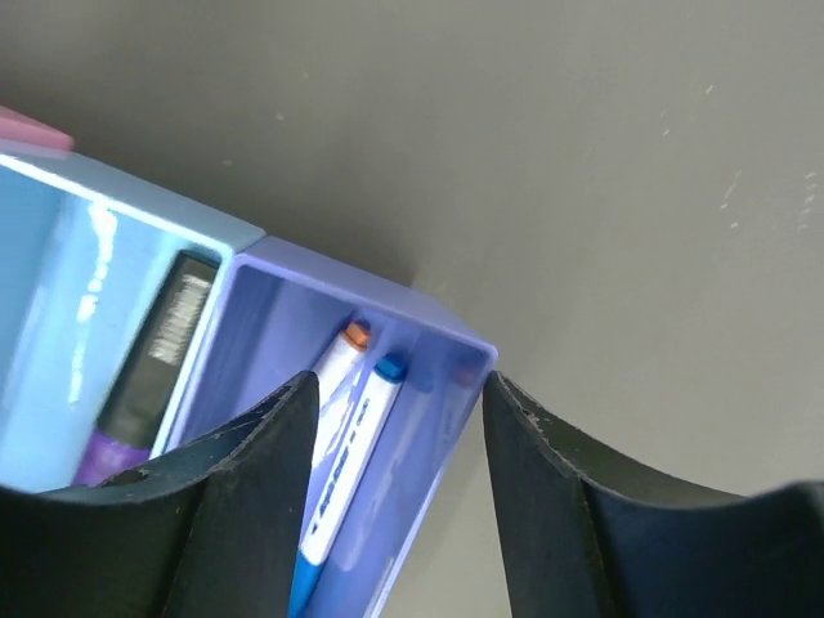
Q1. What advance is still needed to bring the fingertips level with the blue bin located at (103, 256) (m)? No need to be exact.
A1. About 0.06 m.

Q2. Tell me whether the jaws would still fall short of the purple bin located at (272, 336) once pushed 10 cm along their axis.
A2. no

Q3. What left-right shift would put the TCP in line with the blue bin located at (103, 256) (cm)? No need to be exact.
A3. For the blue bin located at (103, 256): 12 cm left.

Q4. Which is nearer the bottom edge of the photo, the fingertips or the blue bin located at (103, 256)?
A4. The fingertips are nearer the bottom of the photo than the blue bin located at (103, 256).

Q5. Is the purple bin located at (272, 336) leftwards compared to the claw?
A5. yes

